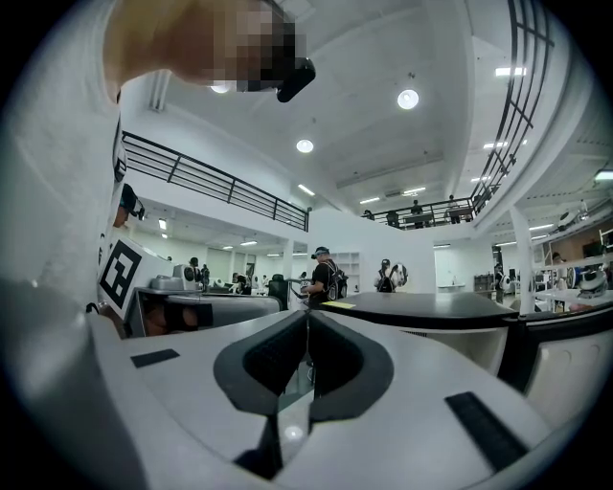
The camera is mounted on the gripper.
What depth would a depth sensor at the camera report for the spot at pixel x=348, y=204 in m?
Answer:
7.04 meters
the camera and the spot at pixel x=209, y=202 more than 8 meters apart?
Answer:
no
What is the Euclidean distance between the spot at pixel x=352, y=192 and the spot at pixel x=199, y=166 in m?
Answer:
6.23 meters
Check if the spot at pixel x=210, y=140 is closer to camera than the spot at pixel x=352, y=192.
Answer:
yes
How far into the scene is the spot at pixel x=199, y=166, counting from the camera in m?
Answer:
2.85 meters
If I'm looking through this camera, how far away is the spot at pixel x=369, y=223 in m?
Answer:
4.00 meters
What distance is the spot at pixel x=199, y=143 from the camera at in m?
Answer:
2.82 meters
